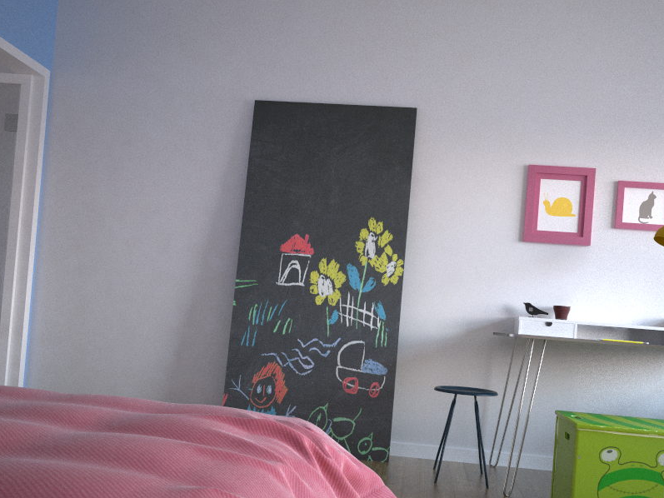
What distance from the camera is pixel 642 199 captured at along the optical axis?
414cm

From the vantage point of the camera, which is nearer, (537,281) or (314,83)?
(537,281)

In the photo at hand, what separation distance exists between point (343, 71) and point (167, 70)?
1.07 metres

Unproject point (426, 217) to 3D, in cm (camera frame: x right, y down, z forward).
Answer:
(55, -18, 429)

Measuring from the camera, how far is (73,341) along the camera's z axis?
447 centimetres

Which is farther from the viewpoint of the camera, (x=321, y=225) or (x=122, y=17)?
(x=122, y=17)

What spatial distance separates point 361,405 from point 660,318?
1739mm

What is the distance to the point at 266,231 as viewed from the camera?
4283 mm

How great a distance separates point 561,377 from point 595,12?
2.09 meters

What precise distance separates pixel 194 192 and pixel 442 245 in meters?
1.51

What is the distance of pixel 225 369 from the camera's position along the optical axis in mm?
4338

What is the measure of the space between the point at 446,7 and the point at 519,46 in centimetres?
48

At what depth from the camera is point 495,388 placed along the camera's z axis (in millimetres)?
4135

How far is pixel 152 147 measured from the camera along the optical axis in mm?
4536

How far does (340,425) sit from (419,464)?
48 centimetres

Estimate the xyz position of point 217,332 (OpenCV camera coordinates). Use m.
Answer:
(-0.68, 0.50, 4.37)

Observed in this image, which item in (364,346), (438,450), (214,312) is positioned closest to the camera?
(438,450)

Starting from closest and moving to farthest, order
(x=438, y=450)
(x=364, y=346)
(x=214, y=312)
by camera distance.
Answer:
(x=438, y=450)
(x=364, y=346)
(x=214, y=312)

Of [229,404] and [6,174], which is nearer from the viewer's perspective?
[229,404]

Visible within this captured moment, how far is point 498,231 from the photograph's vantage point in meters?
4.22

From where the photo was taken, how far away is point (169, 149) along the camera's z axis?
14.8ft

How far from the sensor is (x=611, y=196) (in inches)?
164

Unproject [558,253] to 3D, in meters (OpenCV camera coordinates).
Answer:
(1.29, 0.03, 4.17)
